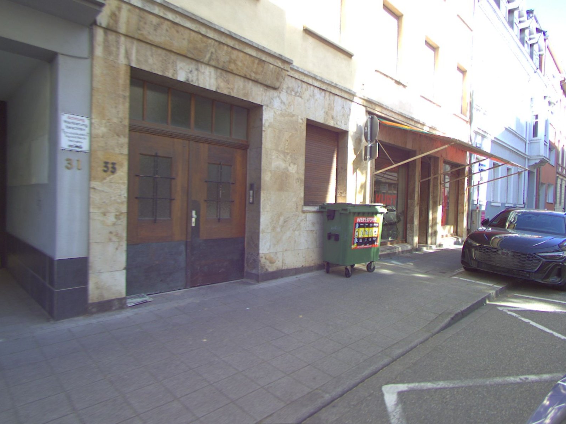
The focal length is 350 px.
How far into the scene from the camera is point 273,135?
19.8 ft

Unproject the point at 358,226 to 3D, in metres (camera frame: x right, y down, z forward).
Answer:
(1.40, 0.26, 6.49)

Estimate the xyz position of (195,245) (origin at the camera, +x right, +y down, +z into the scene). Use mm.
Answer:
(-1355, 502, 5463)

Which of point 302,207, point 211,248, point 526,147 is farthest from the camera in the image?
point 526,147

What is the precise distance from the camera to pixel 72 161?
395 centimetres

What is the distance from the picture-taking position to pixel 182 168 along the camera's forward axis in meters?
5.28

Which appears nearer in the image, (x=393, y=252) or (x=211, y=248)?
(x=211, y=248)

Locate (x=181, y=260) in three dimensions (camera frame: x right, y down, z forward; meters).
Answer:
(-1.53, 0.70, 5.30)

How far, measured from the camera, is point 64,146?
3857 mm

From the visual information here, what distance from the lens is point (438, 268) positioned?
7.62m

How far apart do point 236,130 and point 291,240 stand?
87.9 inches

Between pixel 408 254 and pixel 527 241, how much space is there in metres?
3.09

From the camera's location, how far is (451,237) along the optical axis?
474 inches

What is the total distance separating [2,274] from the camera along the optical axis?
6.27 m

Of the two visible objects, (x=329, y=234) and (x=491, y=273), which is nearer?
(x=329, y=234)

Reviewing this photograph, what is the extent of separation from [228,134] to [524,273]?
601 cm

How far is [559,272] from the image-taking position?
244 inches

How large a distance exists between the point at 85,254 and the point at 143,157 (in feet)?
4.77

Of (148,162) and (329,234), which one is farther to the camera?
(329,234)

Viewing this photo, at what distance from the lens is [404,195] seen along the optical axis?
10323mm

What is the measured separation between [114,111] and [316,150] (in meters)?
4.12

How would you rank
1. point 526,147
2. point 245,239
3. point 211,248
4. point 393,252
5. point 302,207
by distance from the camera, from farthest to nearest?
point 526,147, point 393,252, point 302,207, point 245,239, point 211,248

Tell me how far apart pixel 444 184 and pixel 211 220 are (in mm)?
9876
